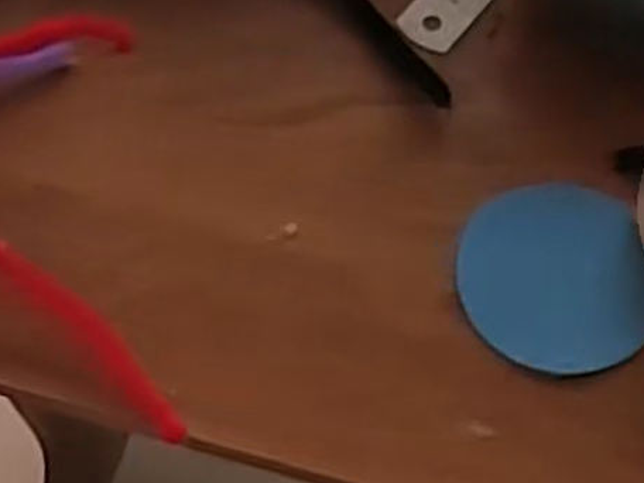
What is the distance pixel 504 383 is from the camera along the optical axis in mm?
310

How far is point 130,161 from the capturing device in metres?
0.34

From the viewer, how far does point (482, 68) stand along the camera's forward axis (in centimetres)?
35.3

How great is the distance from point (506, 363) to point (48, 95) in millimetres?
161

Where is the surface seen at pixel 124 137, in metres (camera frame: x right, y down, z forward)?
(-0.060, -0.032, 0.347)

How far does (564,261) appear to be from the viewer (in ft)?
1.05

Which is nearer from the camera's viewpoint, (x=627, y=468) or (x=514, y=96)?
(x=627, y=468)

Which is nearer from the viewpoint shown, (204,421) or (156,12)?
(204,421)

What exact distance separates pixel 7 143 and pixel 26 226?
30 millimetres

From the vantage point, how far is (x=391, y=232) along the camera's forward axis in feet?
1.09

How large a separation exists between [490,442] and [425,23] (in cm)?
13.7

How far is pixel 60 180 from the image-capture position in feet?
1.11

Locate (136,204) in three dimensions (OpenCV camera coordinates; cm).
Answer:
(-5.5, -1.1, 33.6)

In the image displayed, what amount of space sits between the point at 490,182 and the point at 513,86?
34 millimetres

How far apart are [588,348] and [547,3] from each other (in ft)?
0.38

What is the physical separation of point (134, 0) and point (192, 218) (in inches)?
3.22

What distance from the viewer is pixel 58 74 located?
354 millimetres

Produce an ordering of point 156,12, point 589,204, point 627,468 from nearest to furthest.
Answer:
1. point 627,468
2. point 589,204
3. point 156,12

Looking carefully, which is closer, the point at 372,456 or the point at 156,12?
the point at 372,456

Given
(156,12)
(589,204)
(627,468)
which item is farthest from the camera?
(156,12)

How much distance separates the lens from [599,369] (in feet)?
1.02

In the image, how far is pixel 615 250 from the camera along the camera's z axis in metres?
0.32

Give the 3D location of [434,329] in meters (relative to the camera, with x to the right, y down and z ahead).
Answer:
(0.032, 0.025, 0.319)
